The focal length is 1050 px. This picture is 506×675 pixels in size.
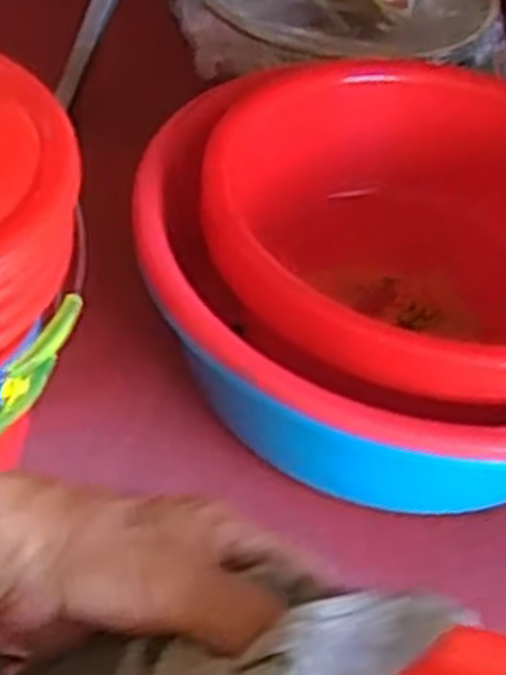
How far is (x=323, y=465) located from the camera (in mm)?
978

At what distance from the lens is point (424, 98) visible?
1.09 metres

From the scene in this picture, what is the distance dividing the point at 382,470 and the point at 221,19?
588mm

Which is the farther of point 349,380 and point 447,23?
point 447,23

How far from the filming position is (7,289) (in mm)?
680

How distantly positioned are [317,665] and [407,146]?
82.0 cm

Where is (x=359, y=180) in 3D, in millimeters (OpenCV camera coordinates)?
(115, -171, 1134)

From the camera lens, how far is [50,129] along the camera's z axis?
0.71 metres

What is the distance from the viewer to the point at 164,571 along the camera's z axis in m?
0.39

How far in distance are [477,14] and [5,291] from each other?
0.85 m

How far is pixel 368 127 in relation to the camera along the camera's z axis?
110.7 centimetres

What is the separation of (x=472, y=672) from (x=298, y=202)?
785 millimetres

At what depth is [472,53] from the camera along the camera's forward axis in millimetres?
1223

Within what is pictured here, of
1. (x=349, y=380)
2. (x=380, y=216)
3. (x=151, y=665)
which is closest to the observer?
(x=151, y=665)

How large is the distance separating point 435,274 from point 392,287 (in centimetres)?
4.7

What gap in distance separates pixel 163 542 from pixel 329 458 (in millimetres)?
570

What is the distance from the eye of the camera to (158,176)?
99.9 cm

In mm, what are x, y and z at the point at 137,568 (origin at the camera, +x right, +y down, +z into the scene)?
(-42, 83, 391)

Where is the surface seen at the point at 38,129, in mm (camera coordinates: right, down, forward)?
(-148, -144, 705)

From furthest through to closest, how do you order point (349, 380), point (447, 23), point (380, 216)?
1. point (447, 23)
2. point (380, 216)
3. point (349, 380)

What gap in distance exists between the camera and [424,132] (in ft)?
3.61

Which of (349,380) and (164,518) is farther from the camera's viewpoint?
(349,380)
